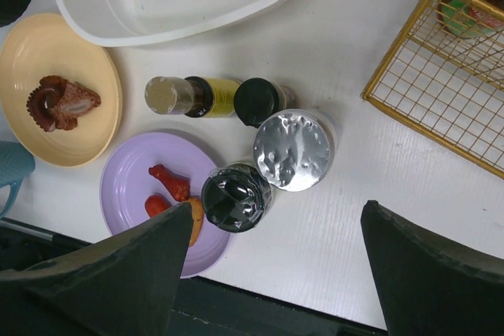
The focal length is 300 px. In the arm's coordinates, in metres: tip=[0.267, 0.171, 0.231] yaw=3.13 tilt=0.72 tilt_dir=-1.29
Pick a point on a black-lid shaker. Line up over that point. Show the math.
Black-lid shaker: at (234, 197)
Going straight down, the gripper lands at: (301, 178)
Offset right in the picture ≈ -0.066 m
Offset up in the picture ≈ -0.029 m
Picture right, in the arm's axes = (cos(yaw), sin(yaw)) = (cos(3.13), sin(3.13)) = (-1.000, 0.012)
Picture up, in the arm's axes = (-sin(yaw), cos(yaw)) = (-0.012, -1.000)
Move = offset right * picture right + offset up * picture up = -0.066 * (-1.000, 0.012) + (-0.029) * (-0.012, -1.000) = (0.066, 0.028) m
Target = tip + move = (0.267, 0.171) + (0.066, 0.028) = (0.333, 0.199) m
Distance to move = sqrt(0.066^2 + 0.028^2) = 0.072 m
Already lined up (within 0.02 m)? 0.072 >= 0.02, so no
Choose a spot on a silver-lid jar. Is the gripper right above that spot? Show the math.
Silver-lid jar: at (292, 149)
Going straight down, the gripper lands at: (301, 178)
Offset right in the picture ≈ -0.005 m
Offset up in the picture ≈ 0.021 m
Picture right, in the arm's axes = (cos(yaw), sin(yaw)) = (cos(3.13), sin(3.13)) = (-1.000, 0.012)
Picture up, in the arm's axes = (-sin(yaw), cos(yaw)) = (-0.012, -1.000)
Move = offset right * picture right + offset up * picture up = -0.005 * (-1.000, 0.012) + 0.021 * (-0.012, -1.000) = (0.005, -0.021) m
Target = tip + move = (0.267, 0.171) + (0.005, -0.021) = (0.272, 0.150) m
Distance to move = sqrt(0.005^2 + (-0.021)^2) = 0.022 m
Lined up (within 0.02 m)? 0.022 >= 0.02, so no
